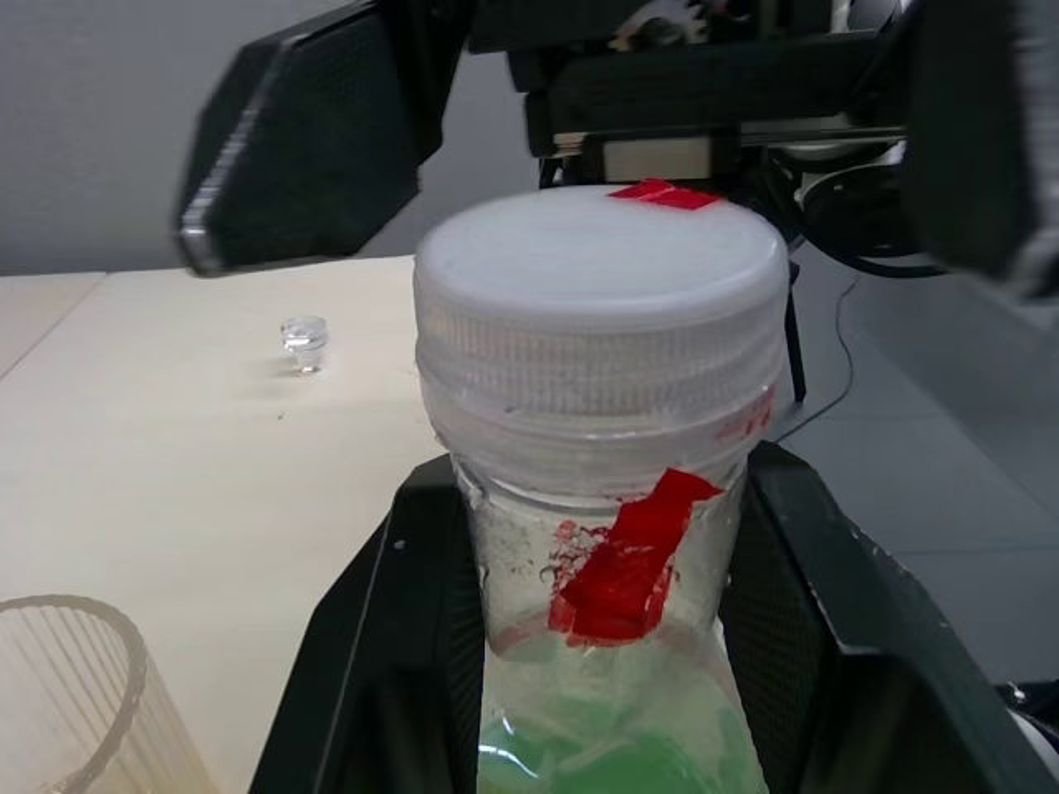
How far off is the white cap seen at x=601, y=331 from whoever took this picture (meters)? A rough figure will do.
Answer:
About 0.05 m.
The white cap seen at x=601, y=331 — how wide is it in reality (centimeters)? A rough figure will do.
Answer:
About 3 cm.
